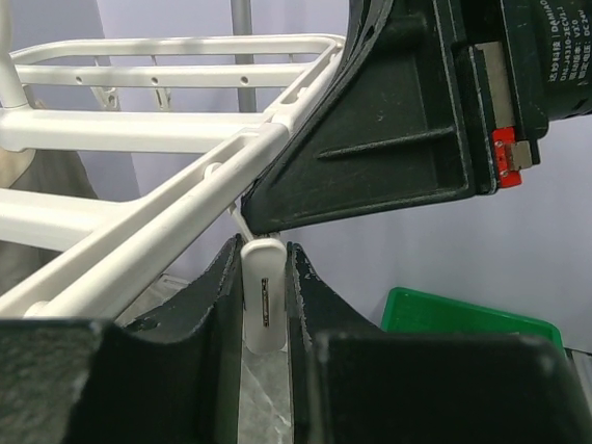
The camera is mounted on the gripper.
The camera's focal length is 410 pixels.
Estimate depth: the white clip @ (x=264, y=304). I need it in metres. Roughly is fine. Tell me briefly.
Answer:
Around 0.13 m.
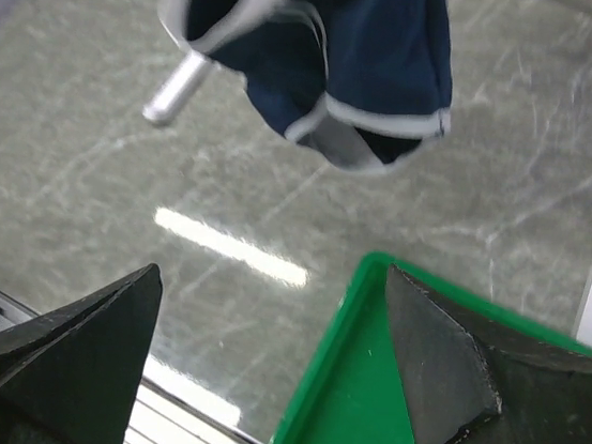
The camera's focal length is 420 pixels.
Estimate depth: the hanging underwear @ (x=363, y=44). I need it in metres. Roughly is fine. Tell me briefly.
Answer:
Around 0.20 m.
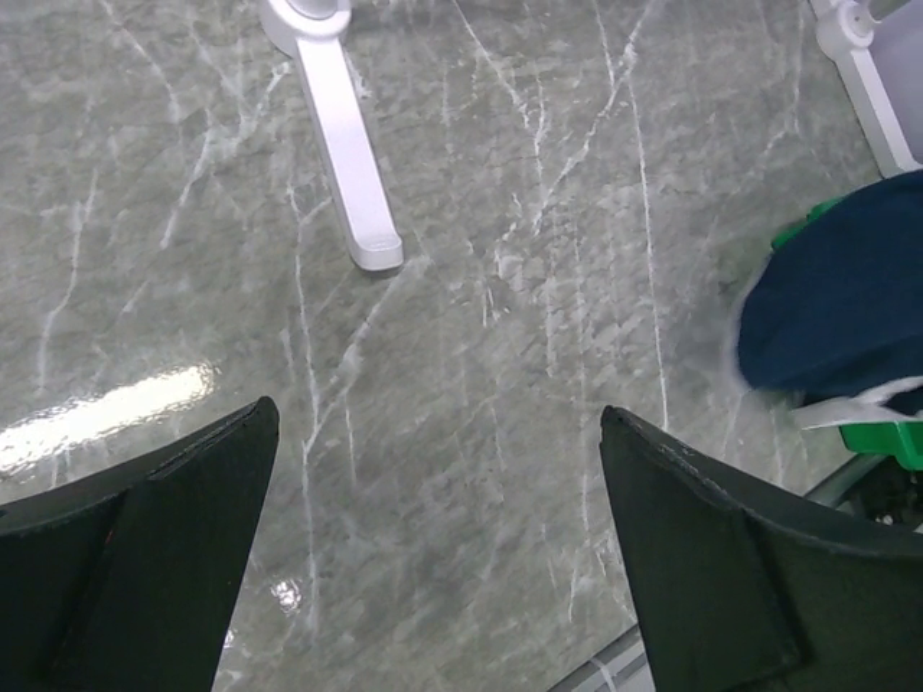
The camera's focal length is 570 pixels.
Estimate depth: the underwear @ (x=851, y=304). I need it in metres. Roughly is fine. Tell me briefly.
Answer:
Around 0.30 m.
